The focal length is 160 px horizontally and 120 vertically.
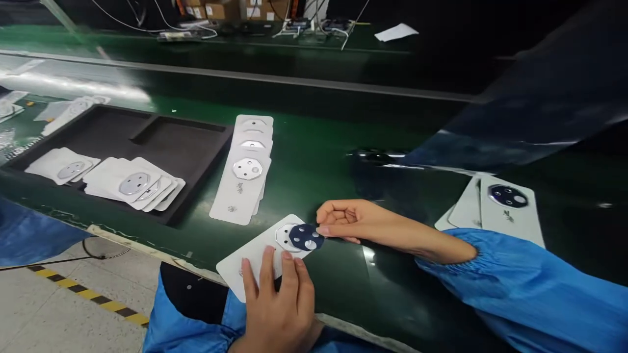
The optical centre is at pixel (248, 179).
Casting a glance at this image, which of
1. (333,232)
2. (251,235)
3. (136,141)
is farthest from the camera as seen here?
(136,141)

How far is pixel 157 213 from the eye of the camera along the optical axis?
10.28 inches

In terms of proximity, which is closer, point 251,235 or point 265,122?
point 251,235

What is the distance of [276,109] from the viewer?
1.501 ft

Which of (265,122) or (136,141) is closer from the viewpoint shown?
(265,122)

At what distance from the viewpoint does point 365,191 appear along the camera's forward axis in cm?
29.4

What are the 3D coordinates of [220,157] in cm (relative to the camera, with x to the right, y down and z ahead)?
(-5.8, -6.0, 32.1)

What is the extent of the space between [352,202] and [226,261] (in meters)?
0.225

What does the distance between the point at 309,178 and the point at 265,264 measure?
21.1 centimetres

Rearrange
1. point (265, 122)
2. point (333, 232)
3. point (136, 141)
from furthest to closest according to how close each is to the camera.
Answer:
point (136, 141) > point (265, 122) > point (333, 232)

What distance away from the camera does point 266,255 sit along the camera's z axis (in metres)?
0.236

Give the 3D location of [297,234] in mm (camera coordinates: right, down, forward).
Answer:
(76, 113, 244)

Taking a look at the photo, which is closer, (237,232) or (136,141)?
(237,232)

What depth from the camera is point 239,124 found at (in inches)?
12.38

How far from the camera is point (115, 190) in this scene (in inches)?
10.56

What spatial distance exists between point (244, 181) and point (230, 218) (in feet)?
0.299

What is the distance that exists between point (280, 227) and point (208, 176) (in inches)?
7.24

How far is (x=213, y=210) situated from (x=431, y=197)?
0.395 m

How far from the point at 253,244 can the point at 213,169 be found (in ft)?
0.646

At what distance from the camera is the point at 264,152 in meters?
0.288

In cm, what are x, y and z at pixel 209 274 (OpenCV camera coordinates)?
(-6.0, 19.1, 23.8)

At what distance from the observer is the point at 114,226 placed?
28.7cm

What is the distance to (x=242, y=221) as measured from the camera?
27.3 centimetres
